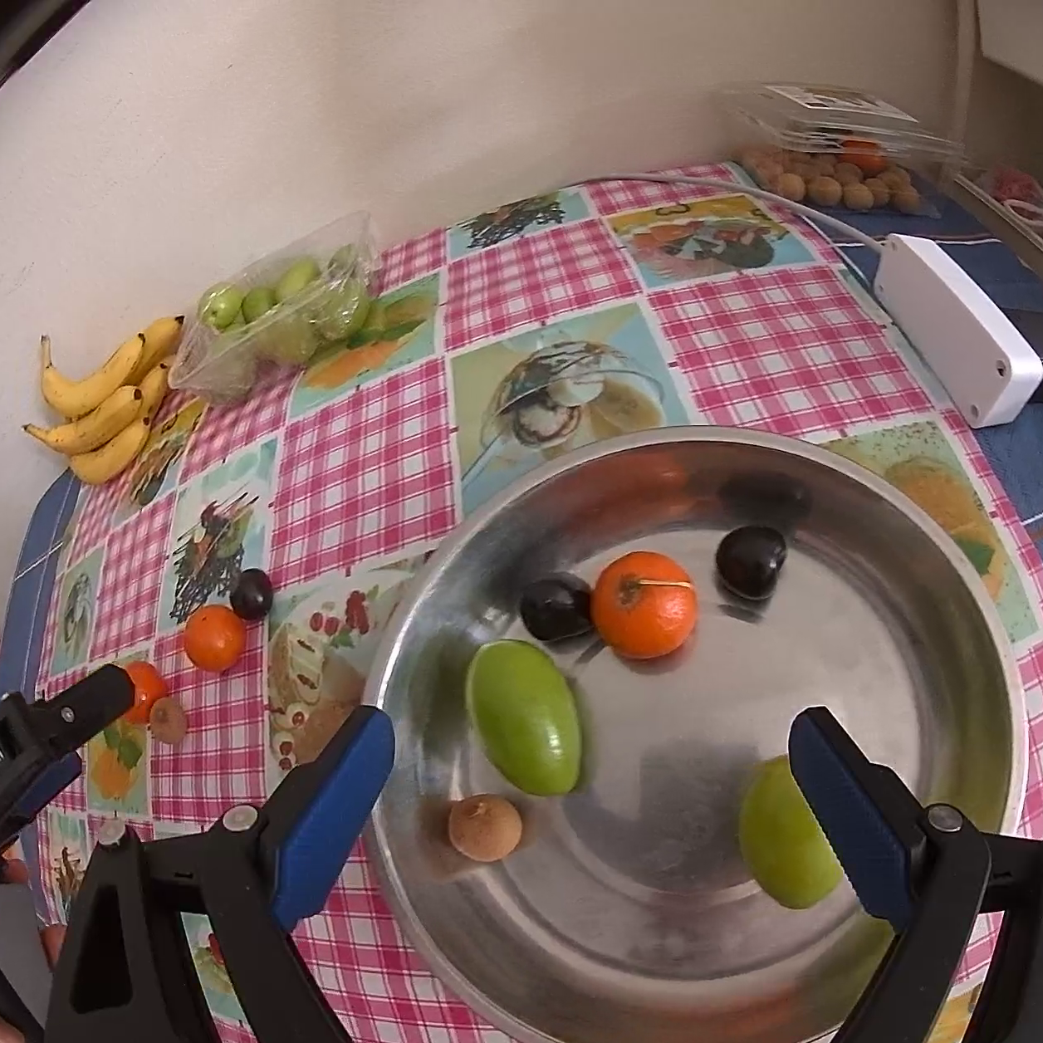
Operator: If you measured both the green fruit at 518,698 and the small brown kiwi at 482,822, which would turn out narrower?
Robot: small brown kiwi
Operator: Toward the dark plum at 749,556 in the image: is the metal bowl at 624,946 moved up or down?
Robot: up
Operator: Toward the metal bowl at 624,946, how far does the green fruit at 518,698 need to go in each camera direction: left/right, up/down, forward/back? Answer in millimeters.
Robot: right by 35, then down by 92, then back by 13
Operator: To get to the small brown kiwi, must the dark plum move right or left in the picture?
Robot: left
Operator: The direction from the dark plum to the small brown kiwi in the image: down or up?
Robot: down
